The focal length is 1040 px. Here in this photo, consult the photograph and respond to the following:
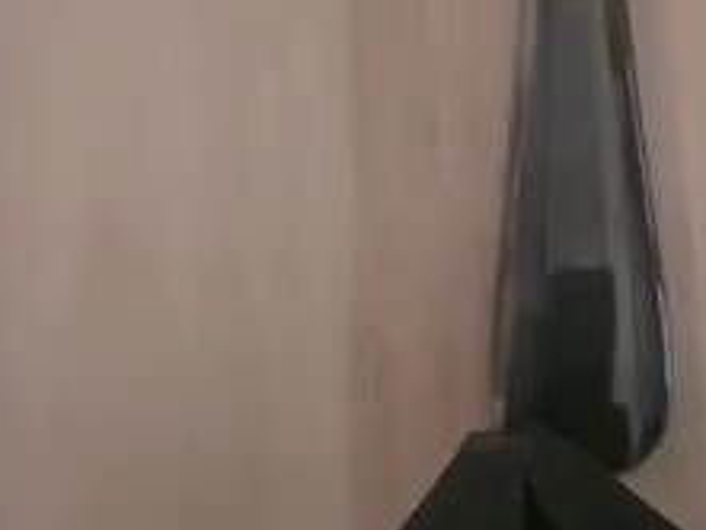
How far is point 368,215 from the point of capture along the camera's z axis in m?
0.132

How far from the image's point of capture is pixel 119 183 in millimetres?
139

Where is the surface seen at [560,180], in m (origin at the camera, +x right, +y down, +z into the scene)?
(0.026, -0.010, 0.128)

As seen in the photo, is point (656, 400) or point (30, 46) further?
point (30, 46)

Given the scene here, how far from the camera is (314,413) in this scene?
5.12 inches

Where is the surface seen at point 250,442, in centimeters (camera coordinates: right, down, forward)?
(-1.3, 2.2, 13.1)

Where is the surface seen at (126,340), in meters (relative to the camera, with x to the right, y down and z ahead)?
(-0.029, 0.010, 0.136)

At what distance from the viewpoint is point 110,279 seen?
13.7 cm

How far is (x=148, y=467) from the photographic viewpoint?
133 mm

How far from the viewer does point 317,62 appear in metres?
0.136

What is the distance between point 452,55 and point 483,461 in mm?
59

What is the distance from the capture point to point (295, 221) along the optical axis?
0.439 ft

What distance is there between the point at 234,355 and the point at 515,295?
0.036m

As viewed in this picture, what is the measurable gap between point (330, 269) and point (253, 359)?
0.015m

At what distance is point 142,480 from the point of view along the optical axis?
13.3 centimetres

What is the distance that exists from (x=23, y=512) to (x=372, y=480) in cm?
4.6

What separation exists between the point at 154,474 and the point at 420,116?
5.7cm

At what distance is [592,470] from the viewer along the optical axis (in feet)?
0.296

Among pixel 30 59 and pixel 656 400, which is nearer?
pixel 656 400

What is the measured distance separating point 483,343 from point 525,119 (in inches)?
1.12
